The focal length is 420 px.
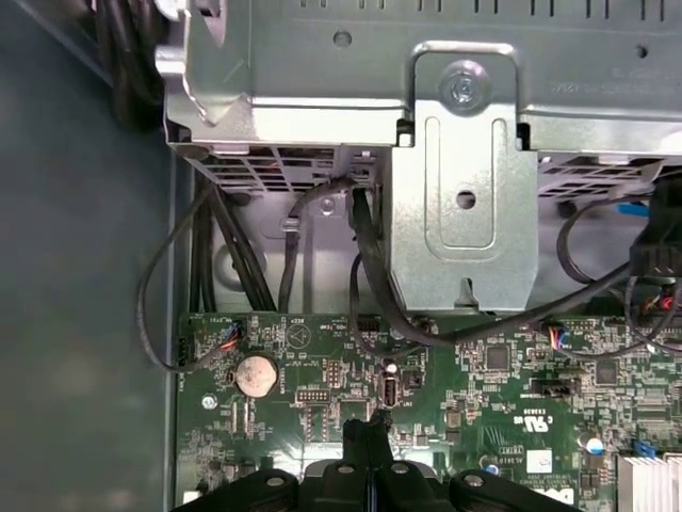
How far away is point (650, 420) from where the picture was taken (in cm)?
22.0

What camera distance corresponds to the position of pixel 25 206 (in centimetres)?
10.5

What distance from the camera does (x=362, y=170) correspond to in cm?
16.7

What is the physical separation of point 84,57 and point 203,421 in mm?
167

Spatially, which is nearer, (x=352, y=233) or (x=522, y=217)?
(x=522, y=217)

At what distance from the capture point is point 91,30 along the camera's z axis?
0.427ft

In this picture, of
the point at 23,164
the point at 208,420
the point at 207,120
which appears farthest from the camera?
the point at 208,420

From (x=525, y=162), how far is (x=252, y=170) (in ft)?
0.34

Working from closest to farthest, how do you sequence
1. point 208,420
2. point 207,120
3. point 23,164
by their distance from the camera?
1. point 23,164
2. point 207,120
3. point 208,420

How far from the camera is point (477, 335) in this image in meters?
0.21

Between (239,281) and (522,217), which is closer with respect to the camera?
(522,217)

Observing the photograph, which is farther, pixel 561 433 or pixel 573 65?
pixel 561 433

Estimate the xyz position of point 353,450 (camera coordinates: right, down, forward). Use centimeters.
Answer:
(0.4, 5.6, 12.4)

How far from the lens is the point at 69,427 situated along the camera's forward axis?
12.6 centimetres

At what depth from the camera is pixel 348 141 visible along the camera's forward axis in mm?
138

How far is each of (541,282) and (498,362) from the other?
0.174 feet

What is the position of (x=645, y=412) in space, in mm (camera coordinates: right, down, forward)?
(161, 79, 220)

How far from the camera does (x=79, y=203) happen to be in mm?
129

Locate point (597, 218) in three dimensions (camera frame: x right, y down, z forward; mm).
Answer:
(146, -25, 238)

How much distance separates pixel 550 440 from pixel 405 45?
0.666 ft

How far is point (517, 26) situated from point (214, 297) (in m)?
0.18

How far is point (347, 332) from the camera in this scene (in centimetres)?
21.7

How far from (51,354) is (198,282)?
113 mm
